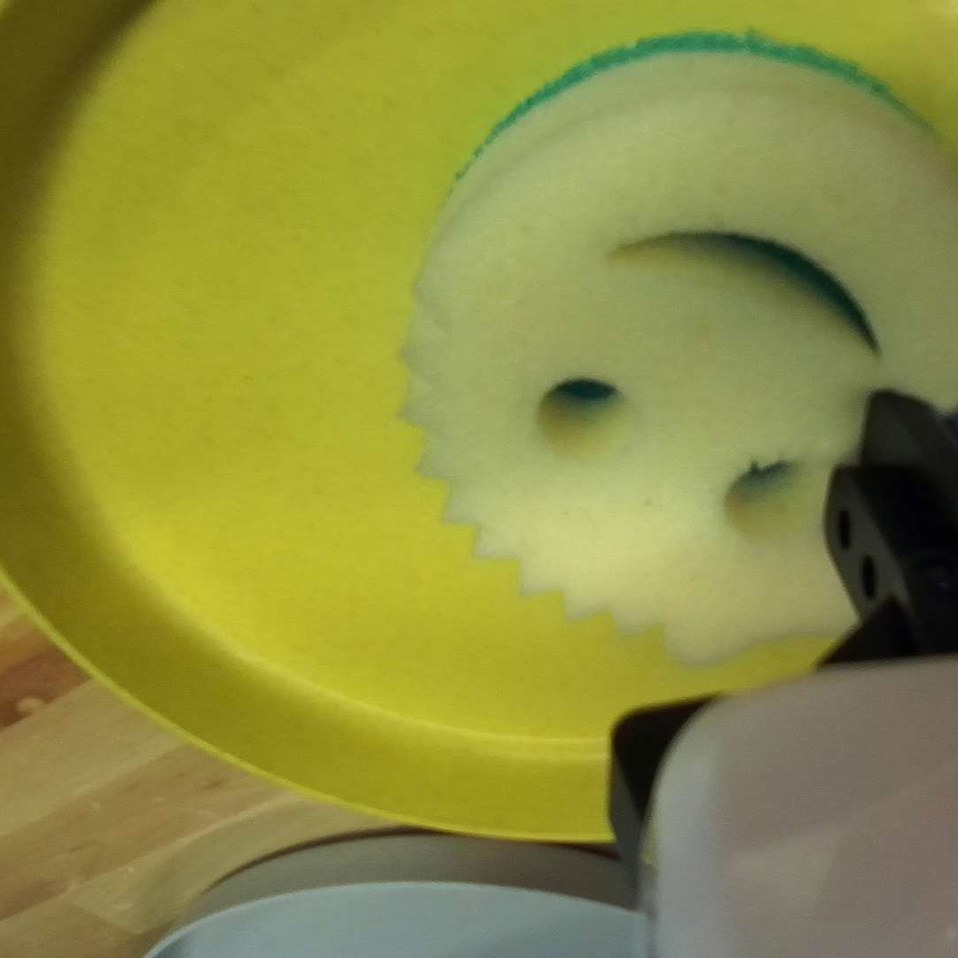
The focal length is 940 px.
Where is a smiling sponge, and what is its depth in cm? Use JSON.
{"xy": [694, 318], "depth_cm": 14.4}
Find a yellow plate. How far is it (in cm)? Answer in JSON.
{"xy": [144, 408], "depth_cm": 20.1}
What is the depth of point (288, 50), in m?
0.16
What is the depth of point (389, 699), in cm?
25.4
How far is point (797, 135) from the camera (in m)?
0.13
